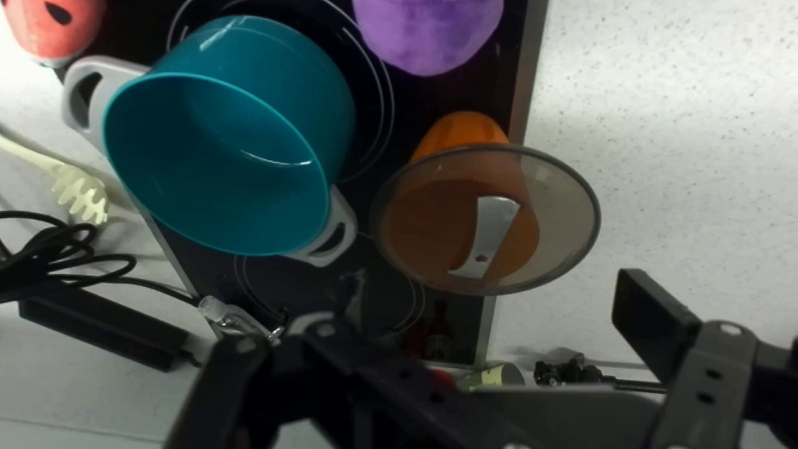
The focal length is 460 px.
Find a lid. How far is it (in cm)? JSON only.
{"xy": [486, 216], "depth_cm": 20.7}
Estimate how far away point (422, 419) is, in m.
0.080
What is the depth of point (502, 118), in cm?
27.4
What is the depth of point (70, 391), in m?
0.548
